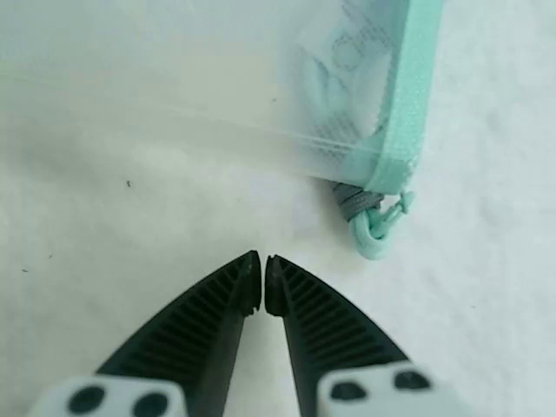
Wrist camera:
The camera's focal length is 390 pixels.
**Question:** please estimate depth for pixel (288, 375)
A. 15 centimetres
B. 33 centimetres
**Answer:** A. 15 centimetres

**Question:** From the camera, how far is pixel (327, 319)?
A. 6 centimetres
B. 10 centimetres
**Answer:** B. 10 centimetres

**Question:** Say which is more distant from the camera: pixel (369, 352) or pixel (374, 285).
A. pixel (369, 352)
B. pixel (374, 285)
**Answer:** B. pixel (374, 285)

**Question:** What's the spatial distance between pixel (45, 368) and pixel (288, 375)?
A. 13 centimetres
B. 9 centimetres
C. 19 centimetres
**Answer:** B. 9 centimetres

